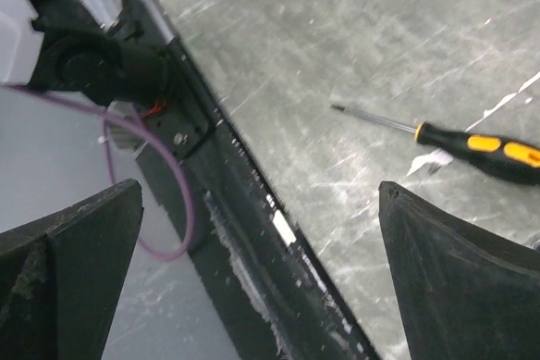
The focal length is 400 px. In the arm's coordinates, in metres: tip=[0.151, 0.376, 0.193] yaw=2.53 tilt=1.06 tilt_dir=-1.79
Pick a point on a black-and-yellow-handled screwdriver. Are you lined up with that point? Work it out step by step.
Black-and-yellow-handled screwdriver: pixel (504, 157)
Spot straight below the gripper: (404, 176)
Error right in the image: about 0.067 m
Error up in the image: about 0.013 m
Image right, in the arm's axes = (cos(yaw), sin(yaw)) = (cos(2.53), sin(2.53)) = (-0.819, 0.574)
Image up, in the arm's axes = (-sin(yaw), cos(yaw)) = (-0.574, -0.819)
Move = error right * image right + error up * image up = 0.067 * (-0.819, 0.574) + 0.013 * (-0.574, -0.819) = (-0.062, 0.028) m
New position = tip + move = (0.151, 0.376) + (-0.062, 0.028) = (0.089, 0.404) m
Distance to move = sqrt((-0.062)^2 + 0.028^2) = 0.068 m
Lined up (within 0.02 m)? 0.068 >= 0.02, so no
